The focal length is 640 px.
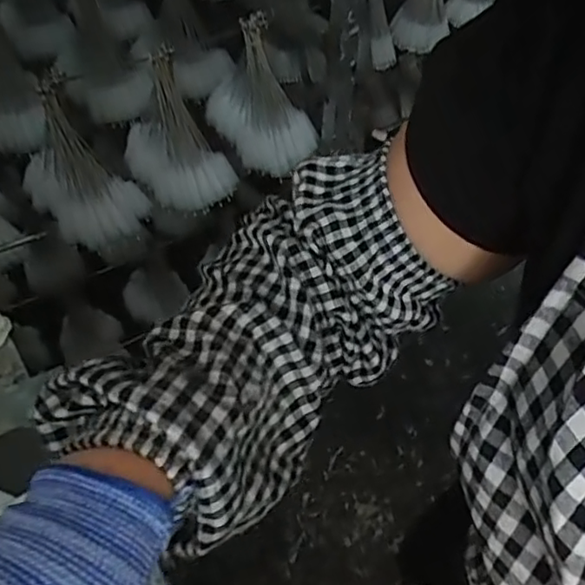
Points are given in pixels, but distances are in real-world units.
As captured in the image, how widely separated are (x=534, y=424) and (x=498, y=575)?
0.10 metres

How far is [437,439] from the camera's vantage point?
1.26 meters

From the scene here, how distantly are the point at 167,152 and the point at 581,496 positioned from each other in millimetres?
773

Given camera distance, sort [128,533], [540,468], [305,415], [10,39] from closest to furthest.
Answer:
[128,533], [540,468], [305,415], [10,39]

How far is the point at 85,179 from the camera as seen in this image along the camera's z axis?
0.81m

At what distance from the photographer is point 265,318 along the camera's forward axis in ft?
1.04

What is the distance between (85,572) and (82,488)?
0.03 m

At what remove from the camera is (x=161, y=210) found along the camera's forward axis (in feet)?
2.97

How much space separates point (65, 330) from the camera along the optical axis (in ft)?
3.71

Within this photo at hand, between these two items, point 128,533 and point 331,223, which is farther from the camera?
point 331,223

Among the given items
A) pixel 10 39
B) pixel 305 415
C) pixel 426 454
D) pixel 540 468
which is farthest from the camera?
pixel 426 454

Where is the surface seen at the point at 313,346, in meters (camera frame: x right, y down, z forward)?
(0.011, 0.028, 0.330)

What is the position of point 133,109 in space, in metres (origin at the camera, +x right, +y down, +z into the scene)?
(-0.245, -0.281, 1.010)

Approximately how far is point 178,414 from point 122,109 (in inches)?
33.35

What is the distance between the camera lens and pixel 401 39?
1.13 m

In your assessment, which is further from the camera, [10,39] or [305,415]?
[10,39]

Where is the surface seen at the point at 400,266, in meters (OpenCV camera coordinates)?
(0.059, -0.014, 0.347)

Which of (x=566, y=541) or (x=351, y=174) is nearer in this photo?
(x=566, y=541)

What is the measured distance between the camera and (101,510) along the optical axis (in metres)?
0.22

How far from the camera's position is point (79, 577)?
0.20 m

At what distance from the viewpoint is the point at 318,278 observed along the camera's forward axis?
1.150 feet

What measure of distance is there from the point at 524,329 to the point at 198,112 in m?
0.97

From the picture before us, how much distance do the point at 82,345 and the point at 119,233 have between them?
395 mm
